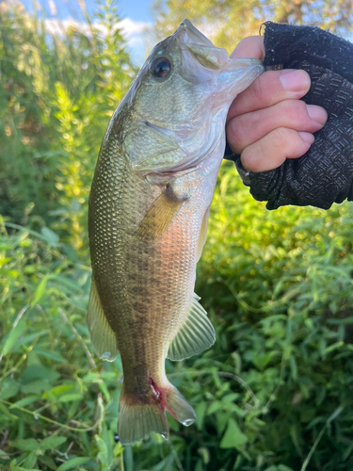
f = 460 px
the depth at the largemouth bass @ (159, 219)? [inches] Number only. 11.1
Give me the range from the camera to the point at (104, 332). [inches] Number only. 12.4
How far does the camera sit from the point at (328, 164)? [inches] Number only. 11.3
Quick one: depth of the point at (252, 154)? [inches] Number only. 11.4
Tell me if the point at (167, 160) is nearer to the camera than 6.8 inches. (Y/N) N
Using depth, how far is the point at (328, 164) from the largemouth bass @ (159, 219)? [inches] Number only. 4.4
